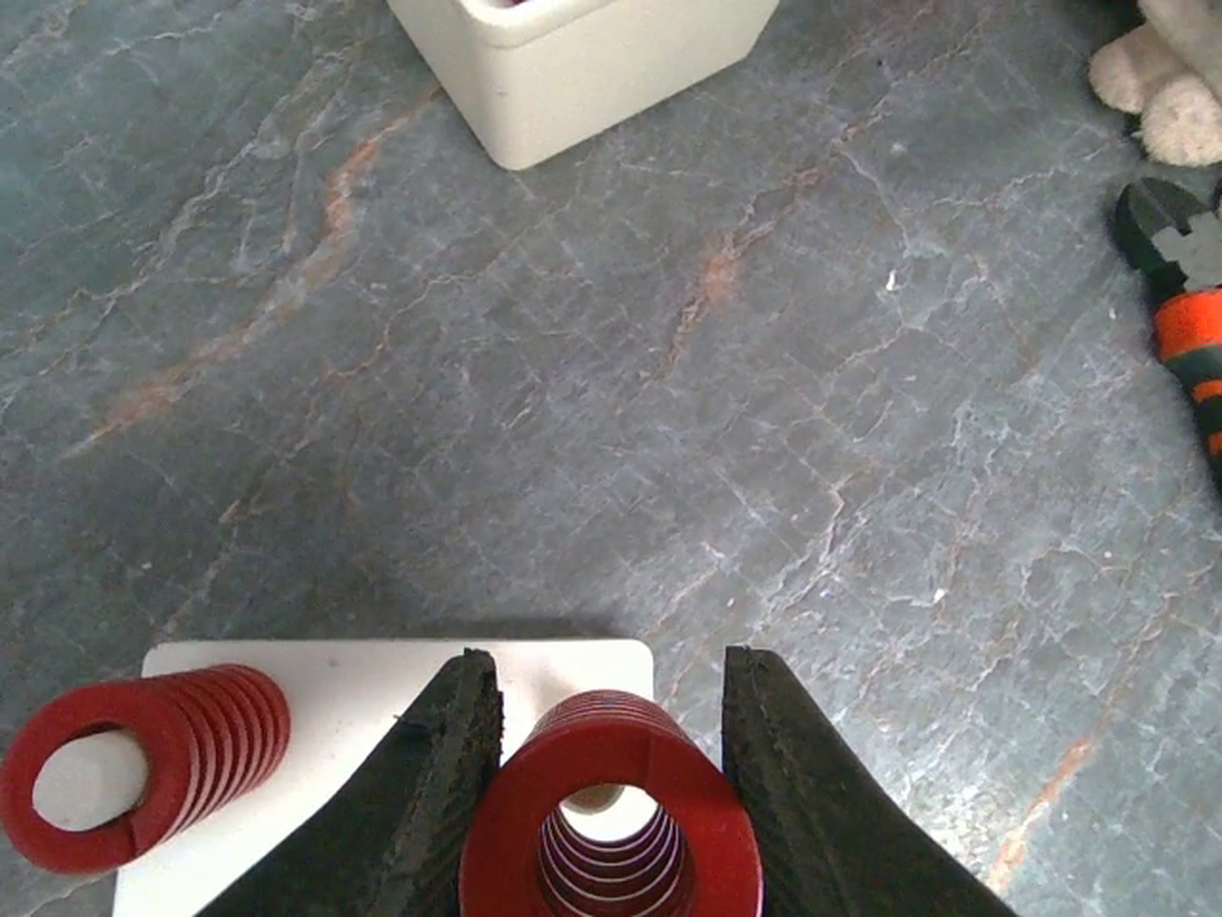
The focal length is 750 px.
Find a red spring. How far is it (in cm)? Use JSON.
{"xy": [690, 864], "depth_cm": 9.0}
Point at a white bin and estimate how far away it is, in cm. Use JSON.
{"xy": [541, 75], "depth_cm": 18.4}
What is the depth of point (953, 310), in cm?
23.6
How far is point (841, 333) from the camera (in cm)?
23.0
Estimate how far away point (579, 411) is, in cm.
21.5
